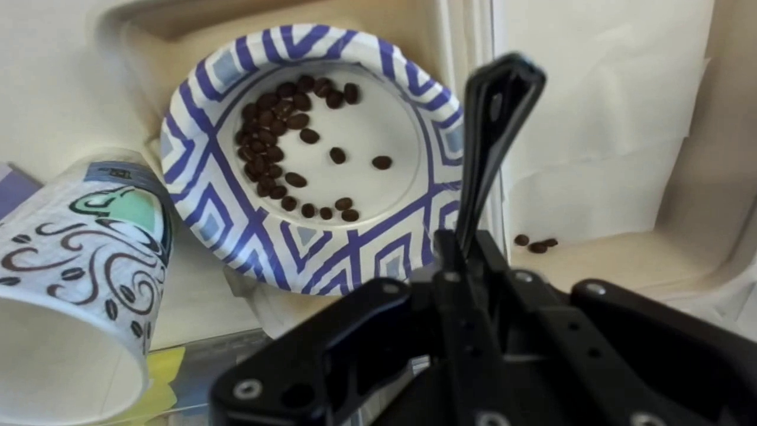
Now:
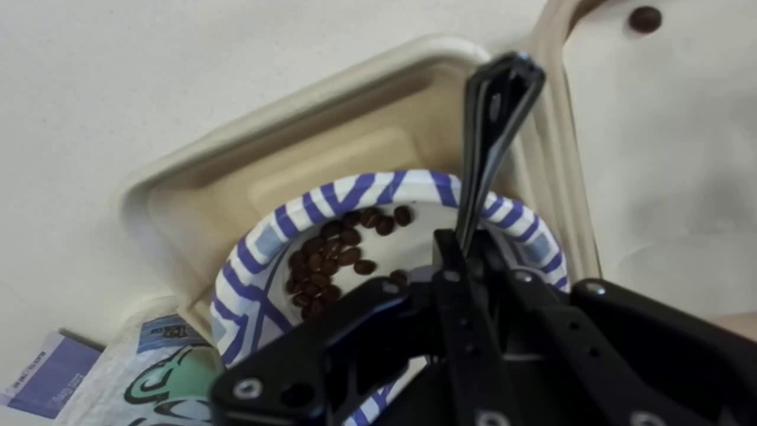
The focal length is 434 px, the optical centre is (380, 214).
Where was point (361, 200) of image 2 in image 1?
[313, 48]
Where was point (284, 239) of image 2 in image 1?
[240, 69]
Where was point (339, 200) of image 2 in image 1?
[294, 42]
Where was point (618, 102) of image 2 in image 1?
[538, 27]
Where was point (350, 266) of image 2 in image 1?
[297, 131]
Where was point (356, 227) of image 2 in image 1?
[308, 94]
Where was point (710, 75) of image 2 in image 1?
[614, 18]
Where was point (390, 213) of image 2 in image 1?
[341, 88]
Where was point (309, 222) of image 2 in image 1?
[264, 59]
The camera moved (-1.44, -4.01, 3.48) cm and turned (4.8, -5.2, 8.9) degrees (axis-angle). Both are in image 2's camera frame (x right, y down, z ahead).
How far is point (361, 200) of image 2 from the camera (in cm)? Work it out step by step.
Match in image 1: (313, 48)
Lens distortion: small
Corrected for the turn = (313, 48) rotated by (-4.8, 5.2, -8.9) degrees = (333, 99)
Parallax in y = 99 - 200 = -101 px
Pixels from centre = 99 - 214 = -115 px
Depth = (focal length * move down - pixels from centre * move ahead) / parallax = (434 * (-4.01) - (-115) * 3.48) / (-101) = (-1740.34 - (-400.2)) / (-101) = -1340.14 / (-101) = 13.3 cm
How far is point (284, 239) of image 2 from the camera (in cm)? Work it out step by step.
Match in image 1: (240, 69)
Lens distortion: small
Corrected for the turn = (240, 69) rotated by (-4.8, 5.2, -8.9) degrees = (268, 131)
Parallax in y = 131 - 239 = -108 px
Pixels from centre = 131 - 214 = -83 px
Depth = (focal length * move down - pixels from centre * move ahead) / parallax = (434 * (-4.01) - (-83) * 3.48) / (-108) = (-1740.34 - (-288.84)) / (-108) = -1451.5 / (-108) = 13.4 cm
